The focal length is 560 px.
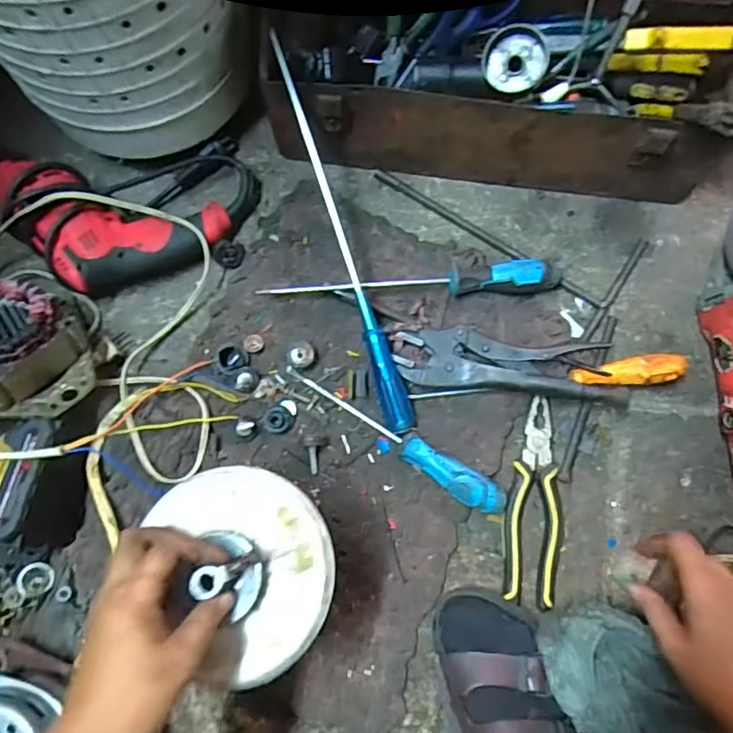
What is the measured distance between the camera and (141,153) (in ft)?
2.026

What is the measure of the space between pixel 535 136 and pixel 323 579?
0.463m

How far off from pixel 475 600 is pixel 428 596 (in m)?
0.044

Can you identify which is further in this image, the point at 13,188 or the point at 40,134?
the point at 40,134

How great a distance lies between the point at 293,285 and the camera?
1.925 ft

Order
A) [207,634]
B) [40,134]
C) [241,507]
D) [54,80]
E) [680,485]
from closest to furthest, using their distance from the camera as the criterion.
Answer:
[207,634] → [241,507] → [54,80] → [680,485] → [40,134]

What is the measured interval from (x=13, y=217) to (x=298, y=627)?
0.495 metres

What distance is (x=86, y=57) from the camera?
48.5cm

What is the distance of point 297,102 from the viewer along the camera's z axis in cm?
53.6

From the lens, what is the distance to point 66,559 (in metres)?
0.535

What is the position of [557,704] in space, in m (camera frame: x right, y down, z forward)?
(0.162, 0.287, 0.477)

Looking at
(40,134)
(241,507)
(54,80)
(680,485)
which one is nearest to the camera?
(241,507)

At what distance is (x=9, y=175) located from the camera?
60.5 centimetres

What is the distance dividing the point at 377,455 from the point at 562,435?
0.630 feet

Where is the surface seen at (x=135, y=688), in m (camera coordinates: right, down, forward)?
(-0.127, 0.178, 0.310)

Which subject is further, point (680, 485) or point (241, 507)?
point (680, 485)

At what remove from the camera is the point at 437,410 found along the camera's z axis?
57.3 cm

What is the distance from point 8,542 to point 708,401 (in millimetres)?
672

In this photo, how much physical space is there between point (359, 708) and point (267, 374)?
32.6 cm

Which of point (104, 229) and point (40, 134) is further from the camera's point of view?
point (40, 134)

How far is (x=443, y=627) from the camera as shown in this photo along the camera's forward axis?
526 mm

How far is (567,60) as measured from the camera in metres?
0.538

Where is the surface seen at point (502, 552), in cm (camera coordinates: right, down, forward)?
(13.3, 18.2, 55.1)
